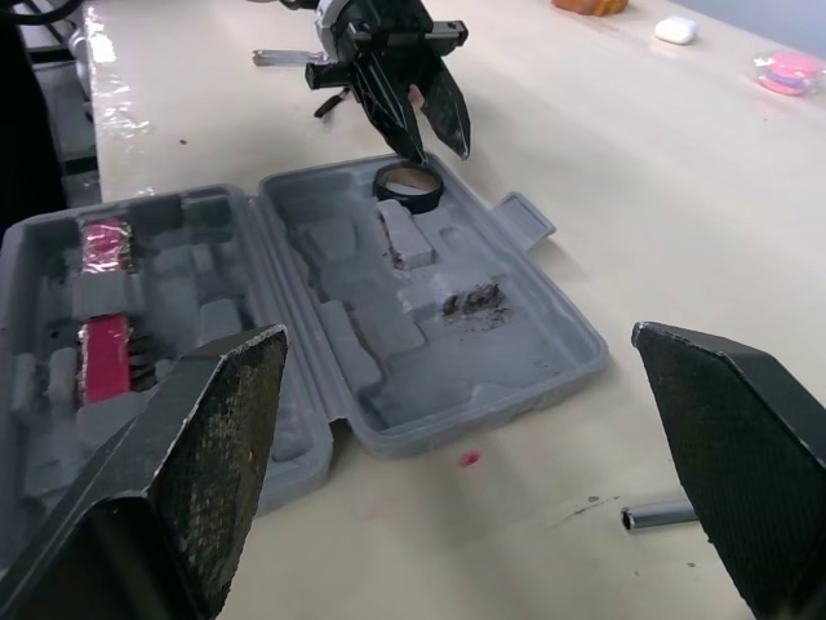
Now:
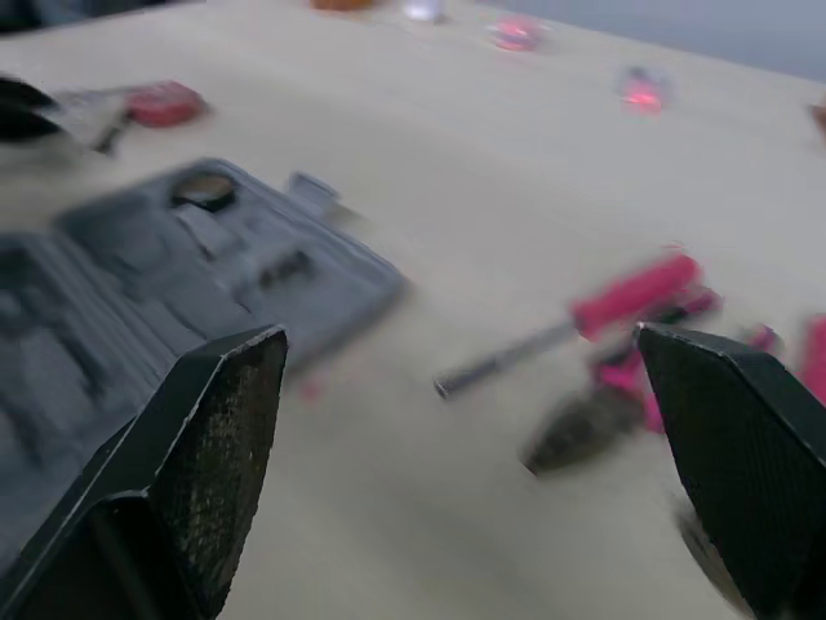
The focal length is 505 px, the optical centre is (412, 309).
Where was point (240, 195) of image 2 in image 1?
[445, 201]
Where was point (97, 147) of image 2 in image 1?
[318, 113]
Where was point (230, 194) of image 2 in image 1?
[435, 197]
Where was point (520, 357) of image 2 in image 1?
hidden
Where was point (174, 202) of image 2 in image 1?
[377, 190]
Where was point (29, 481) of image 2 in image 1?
hidden
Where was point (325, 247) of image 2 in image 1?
[524, 288]
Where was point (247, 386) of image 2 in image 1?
on the gripper
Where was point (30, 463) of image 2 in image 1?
hidden
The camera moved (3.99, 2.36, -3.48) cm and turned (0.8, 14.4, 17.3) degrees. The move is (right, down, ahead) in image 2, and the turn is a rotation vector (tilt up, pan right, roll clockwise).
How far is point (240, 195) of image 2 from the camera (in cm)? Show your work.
In image 1: (445, 201)
Lens distortion: small
Without the rotation = (445, 201) rotated by (-0.8, -14.4, -17.3) degrees = (285, 220)
Disparity in x = 285 - 240 = 45 px
Pixels from centre = 285 - 412 = -127 px
Depth = (focal length * move right - pixels from centre * move ahead) / disparity = (505 * 3.99 - (-127) * (-3.48)) / 45 = (2014.95 - 441.96) / 45 = 1572.99 / 45 = 35.0 cm
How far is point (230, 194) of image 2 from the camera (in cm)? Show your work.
In image 1: (435, 197)
Lens distortion: small
Without the rotation = (435, 197) rotated by (-0.8, -14.4, -17.3) degrees = (274, 219)
Disparity in x = 274 - 230 = 44 px
Pixels from centre = 274 - 412 = -138 px
Depth = (focal length * move right - pixels from centre * move ahead) / disparity = (505 * 3.99 - (-138) * (-3.48)) / 44 = (2014.95 - 480.24) / 44 = 1534.71 / 44 = 34.9 cm
